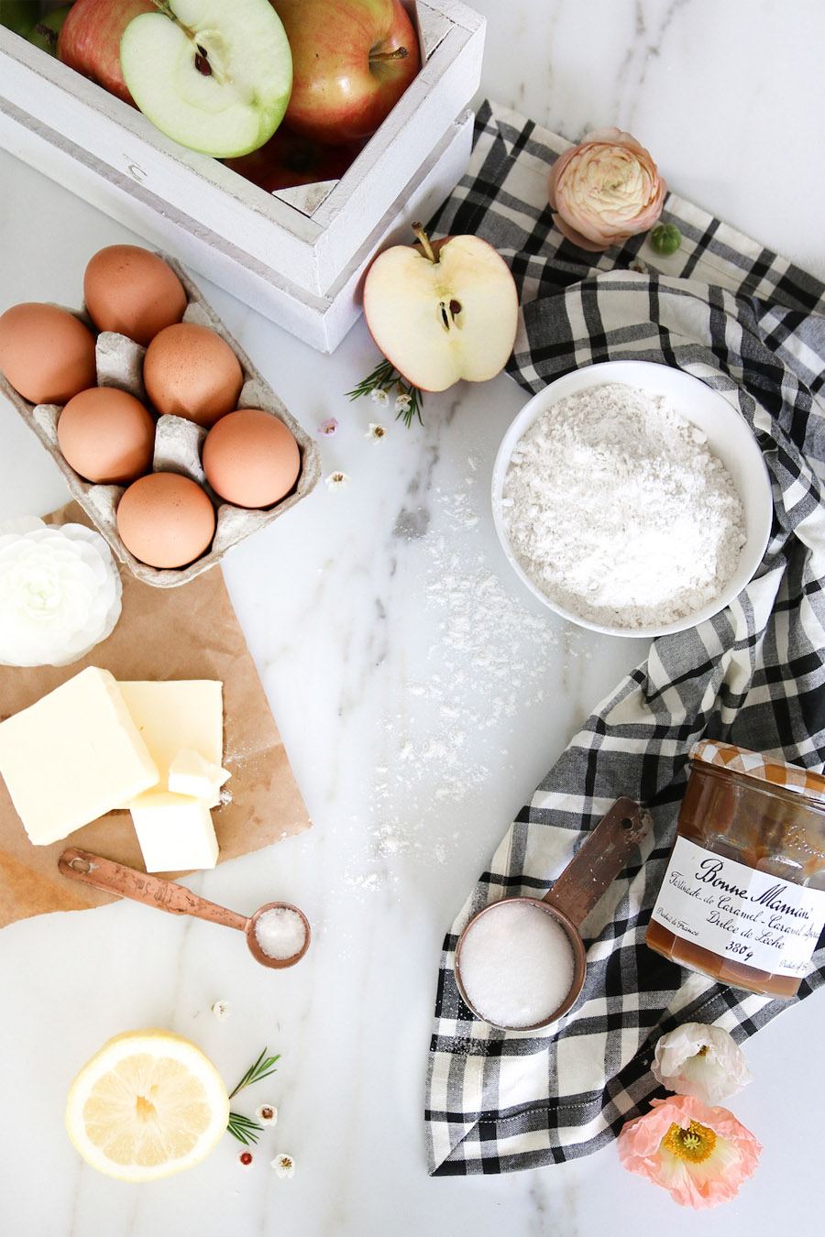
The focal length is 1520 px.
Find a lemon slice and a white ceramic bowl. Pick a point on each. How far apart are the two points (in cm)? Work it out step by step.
Lemon slice: pixel (146, 1106), depth ≈ 68.1 cm
White ceramic bowl: pixel (720, 443), depth ≈ 69.1 cm
Gap in the image plane ≈ 39.4 cm
Depth gap = 69.1 - 68.1 = 1.0 cm
Distance = sqrt(gap in the image plane^2 + depth gap^2) = sqrt(39.4^2 + 1.0^2) = 39.4 cm
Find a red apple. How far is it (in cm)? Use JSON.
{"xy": [442, 310], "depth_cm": 68.3}
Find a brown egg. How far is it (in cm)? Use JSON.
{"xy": [192, 374], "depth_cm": 64.2}
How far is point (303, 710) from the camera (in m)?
0.721
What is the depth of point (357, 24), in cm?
61.7
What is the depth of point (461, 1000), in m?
0.701
